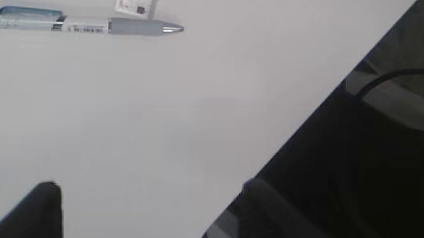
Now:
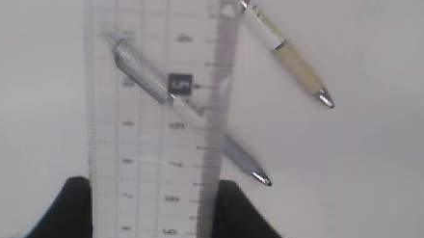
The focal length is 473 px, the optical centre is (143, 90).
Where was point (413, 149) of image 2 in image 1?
out of view
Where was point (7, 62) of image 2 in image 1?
out of view
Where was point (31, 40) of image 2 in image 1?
out of view
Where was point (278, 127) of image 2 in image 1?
out of view
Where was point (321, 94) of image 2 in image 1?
out of view
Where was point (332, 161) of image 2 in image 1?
out of view
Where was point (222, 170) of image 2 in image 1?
out of view
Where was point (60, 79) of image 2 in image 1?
out of view
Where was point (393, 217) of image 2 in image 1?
out of view
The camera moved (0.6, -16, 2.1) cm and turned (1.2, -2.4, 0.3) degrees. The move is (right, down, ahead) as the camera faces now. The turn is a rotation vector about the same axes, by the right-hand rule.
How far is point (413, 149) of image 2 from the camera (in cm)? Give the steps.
Same point in image 1: out of view, so can't triangulate
Depth ≈ 33.5 cm
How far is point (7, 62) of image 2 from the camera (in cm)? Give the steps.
Same point in image 1: out of view, so can't triangulate
Depth ≈ 32.2 cm
